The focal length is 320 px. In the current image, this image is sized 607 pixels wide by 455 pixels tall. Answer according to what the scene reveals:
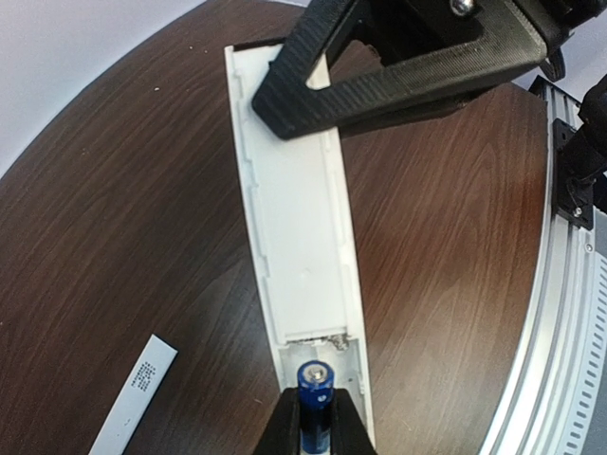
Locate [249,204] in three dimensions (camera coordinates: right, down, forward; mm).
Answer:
(-17, -9, 87)

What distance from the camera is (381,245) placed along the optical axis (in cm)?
29.3

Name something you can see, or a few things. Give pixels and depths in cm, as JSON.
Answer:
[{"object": "blue battery", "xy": [316, 379], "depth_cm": 8.0}, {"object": "remote", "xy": [299, 218], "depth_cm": 8.7}]

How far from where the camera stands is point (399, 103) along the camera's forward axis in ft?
0.25

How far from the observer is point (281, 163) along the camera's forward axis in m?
0.09

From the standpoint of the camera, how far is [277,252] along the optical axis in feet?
0.29

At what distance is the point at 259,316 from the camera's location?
0.26 meters

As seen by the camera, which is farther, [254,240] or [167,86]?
[167,86]

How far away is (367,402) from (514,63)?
0.11 m

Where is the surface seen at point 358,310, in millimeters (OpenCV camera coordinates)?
(13, 21, 91)

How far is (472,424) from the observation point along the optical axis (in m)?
0.22

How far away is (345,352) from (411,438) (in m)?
0.19

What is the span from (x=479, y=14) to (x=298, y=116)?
57mm

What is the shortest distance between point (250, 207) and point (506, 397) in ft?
0.94

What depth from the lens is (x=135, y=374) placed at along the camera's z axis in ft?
0.76

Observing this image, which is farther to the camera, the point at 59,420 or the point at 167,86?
the point at 167,86

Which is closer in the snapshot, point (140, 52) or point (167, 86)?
point (167, 86)

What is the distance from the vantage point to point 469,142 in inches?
14.02
